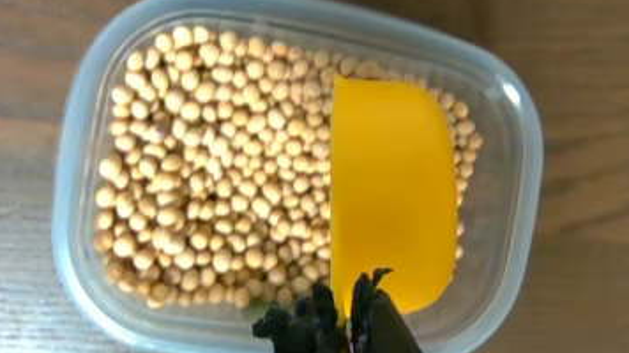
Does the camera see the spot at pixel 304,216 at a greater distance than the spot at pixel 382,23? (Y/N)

Y

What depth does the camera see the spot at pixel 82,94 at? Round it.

About 7 in

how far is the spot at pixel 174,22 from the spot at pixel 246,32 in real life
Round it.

About 1 in

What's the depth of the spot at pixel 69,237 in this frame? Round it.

About 7 in

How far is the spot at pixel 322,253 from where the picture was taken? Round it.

About 9 in

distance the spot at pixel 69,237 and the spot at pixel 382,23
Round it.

About 5 in

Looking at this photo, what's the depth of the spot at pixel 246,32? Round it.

About 8 in

